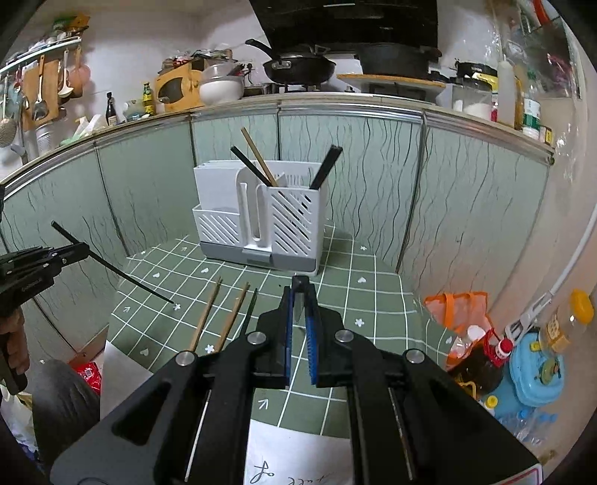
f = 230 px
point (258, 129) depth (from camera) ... 72.5 centimeters
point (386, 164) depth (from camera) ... 59.7 centimeters
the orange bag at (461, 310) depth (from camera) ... 53.1 centimeters
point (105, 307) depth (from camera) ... 64.5 centimeters
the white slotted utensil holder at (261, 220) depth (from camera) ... 37.9 centimeters
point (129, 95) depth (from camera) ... 88.6 centimeters
